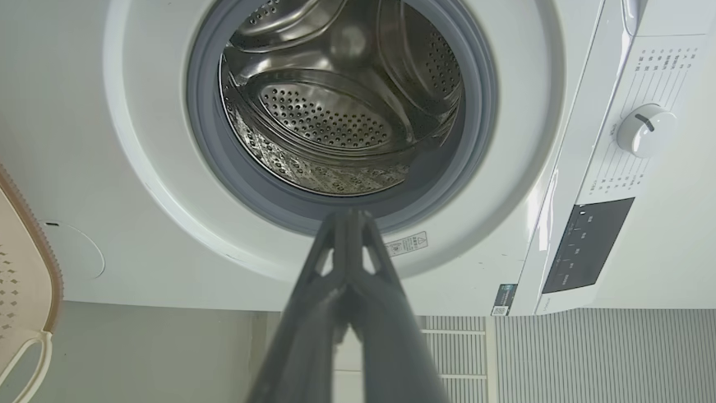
1. Tell me the distance between the camera and pixel [483, 173].
1: 88 cm 2: 49 cm
2
2. At what distance from the camera does pixel [454, 13] appear?
1: 39 cm 2: 82 cm 3: 19 cm 4: 171 cm
1
3. Between pixel [245, 173] and pixel [107, 316], which is further from where the shot was taken?
1: pixel [107, 316] 2: pixel [245, 173]
1
